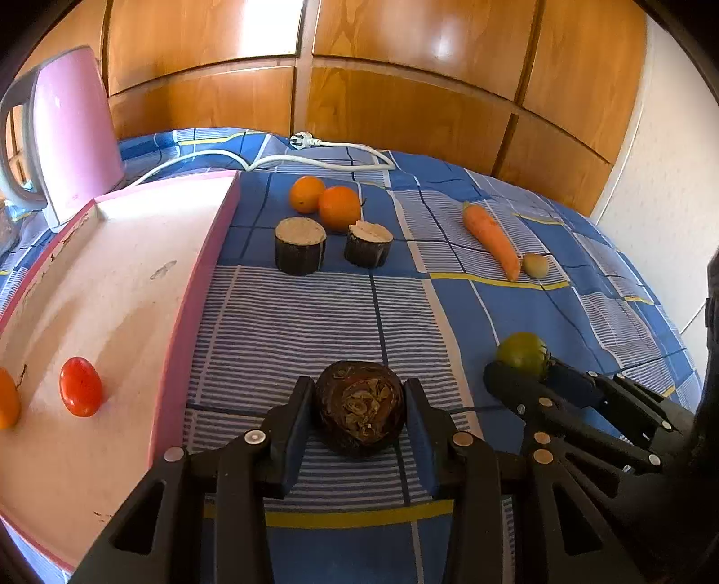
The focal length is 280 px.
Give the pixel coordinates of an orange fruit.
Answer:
(6, 400)

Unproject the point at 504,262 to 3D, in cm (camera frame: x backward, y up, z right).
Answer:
(-22.4, 4.6, 13.5)

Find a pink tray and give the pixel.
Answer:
[113,288]

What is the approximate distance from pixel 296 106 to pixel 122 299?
0.391 meters

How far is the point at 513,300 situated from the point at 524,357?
0.278 feet

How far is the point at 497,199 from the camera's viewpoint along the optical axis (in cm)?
35.1

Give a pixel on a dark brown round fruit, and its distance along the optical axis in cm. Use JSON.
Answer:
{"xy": [359, 408], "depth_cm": 10.2}

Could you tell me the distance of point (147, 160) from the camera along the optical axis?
31.6 cm

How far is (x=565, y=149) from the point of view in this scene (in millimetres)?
398

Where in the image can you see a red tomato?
[80, 387]

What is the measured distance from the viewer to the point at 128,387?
10.0 centimetres

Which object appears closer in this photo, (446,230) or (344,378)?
(344,378)

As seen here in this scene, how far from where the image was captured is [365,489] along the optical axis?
0.312ft

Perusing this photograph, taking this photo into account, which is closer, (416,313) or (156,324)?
(156,324)

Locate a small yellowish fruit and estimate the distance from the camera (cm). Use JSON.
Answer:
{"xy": [535, 267], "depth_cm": 22.2}

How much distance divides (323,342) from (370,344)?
2.5cm

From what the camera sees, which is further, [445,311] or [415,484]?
[445,311]

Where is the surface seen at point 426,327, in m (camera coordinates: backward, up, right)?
(-0.164, -0.009, 0.042)

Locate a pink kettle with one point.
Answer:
[74, 134]

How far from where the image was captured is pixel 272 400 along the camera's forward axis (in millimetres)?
117

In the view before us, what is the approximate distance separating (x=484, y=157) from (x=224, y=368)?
1.796 ft

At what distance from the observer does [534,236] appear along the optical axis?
27.4 cm

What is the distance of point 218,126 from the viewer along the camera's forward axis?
13.34 inches
